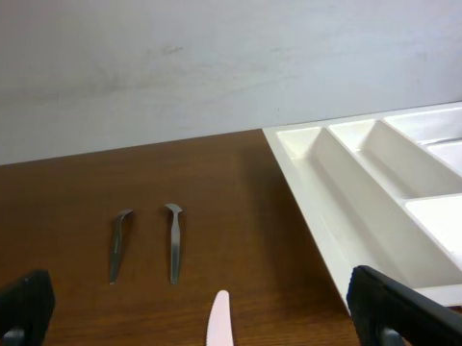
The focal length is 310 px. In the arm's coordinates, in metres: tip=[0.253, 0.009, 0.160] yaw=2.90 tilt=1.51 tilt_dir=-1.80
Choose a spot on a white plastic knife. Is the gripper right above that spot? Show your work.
White plastic knife: pixel (219, 325)
Going straight down, the gripper lands: below the image
Offset right in the image: about -0.009 m
Offset up in the image: about 0.103 m
Image right, in the arm's axes = (cos(yaw), sin(yaw)) = (cos(2.90), sin(2.90)) = (-0.971, 0.239)
Image up, in the arm's axes = (-sin(yaw), cos(yaw)) = (-0.239, -0.971)
Move = offset right * image right + offset up * image up = -0.009 * (-0.971, 0.239) + 0.103 * (-0.239, -0.971) = (-0.016, -0.102) m
Goal = tip + move = (0.253, 0.009) + (-0.016, -0.102) = (0.237, -0.093) m
Distance to move = sqrt((-0.016)^2 + (-0.102)^2) = 0.103 m
Lined up (within 0.02 m)? 0.103 >= 0.02, so no
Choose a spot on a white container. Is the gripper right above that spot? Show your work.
White container: pixel (378, 195)
Going straight down, the gripper lands: below the image
Offset right in the image: about 0.169 m
Offset up in the image: about 0.212 m
Image right, in the arm's axes = (cos(yaw), sin(yaw)) = (cos(2.90), sin(2.90)) = (-0.971, 0.239)
Image up, in the arm's axes = (-sin(yaw), cos(yaw)) = (-0.239, -0.971)
Move = offset right * image right + offset up * image up = 0.169 * (-0.971, 0.239) + 0.212 * (-0.239, -0.971) = (-0.215, -0.165) m
Goal = tip + move = (0.253, 0.009) + (-0.215, -0.165) = (0.038, -0.156) m
Distance to move = sqrt((-0.215)^2 + (-0.165)^2) = 0.271 m
Lined up (within 0.02 m)? 0.271 >= 0.02, so no
